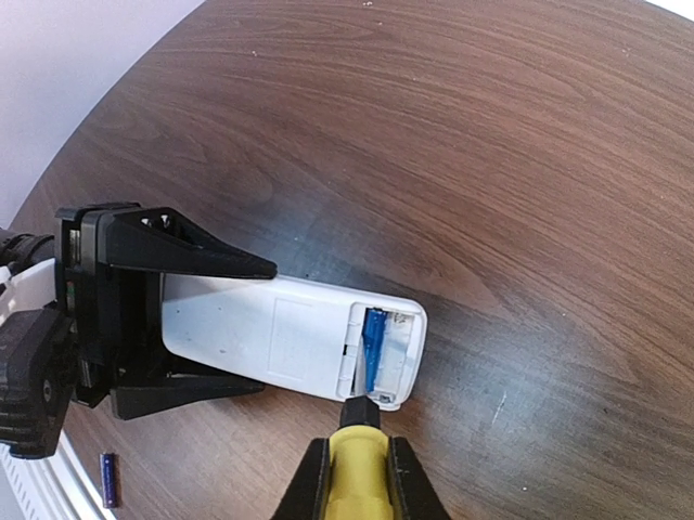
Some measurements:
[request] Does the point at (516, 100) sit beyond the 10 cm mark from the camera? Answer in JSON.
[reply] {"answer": true}
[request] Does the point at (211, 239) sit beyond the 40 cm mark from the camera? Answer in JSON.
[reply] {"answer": false}
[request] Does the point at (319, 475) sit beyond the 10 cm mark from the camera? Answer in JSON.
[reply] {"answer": false}
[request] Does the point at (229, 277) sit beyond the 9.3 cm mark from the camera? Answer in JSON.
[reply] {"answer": true}
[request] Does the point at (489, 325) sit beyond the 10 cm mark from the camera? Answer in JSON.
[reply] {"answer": true}
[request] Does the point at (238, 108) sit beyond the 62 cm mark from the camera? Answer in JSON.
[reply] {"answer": false}
